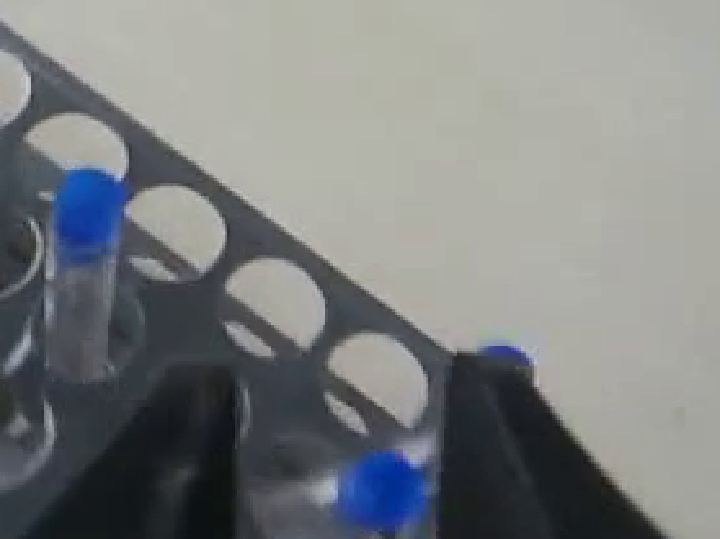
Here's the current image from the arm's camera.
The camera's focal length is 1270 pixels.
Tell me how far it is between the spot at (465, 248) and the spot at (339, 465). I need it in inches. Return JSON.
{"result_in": 5.9}
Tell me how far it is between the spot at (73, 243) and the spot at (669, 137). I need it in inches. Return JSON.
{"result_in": 10.4}
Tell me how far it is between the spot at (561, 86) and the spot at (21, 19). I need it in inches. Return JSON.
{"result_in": 7.1}
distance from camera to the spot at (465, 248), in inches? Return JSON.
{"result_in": 15.4}
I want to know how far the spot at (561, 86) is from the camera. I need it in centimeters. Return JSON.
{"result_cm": 43.1}
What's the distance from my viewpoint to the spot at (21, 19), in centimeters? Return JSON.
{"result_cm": 38.2}
